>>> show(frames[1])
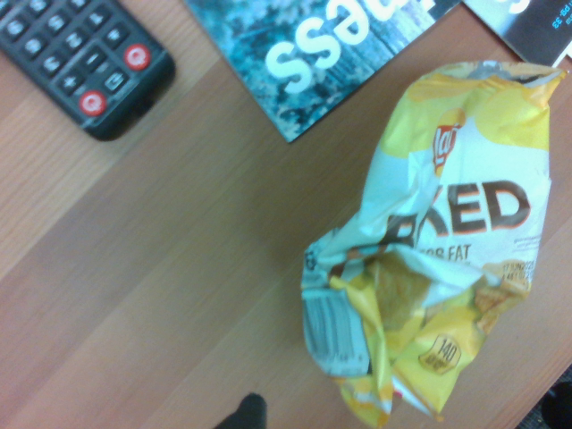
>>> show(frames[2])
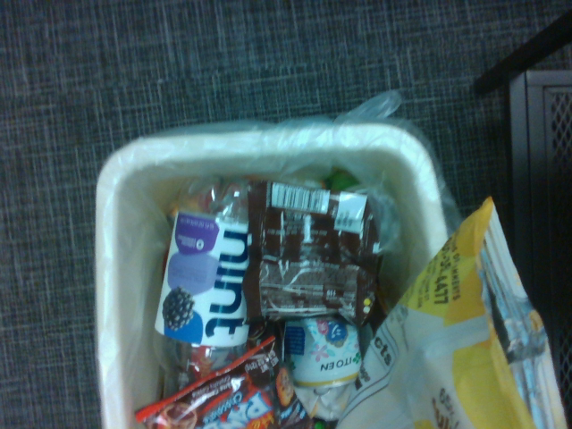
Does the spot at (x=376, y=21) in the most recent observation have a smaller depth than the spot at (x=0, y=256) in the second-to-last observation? No
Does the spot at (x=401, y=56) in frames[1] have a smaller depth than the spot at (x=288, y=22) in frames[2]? Yes
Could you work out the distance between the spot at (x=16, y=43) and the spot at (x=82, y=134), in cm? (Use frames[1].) ~4 centimetres
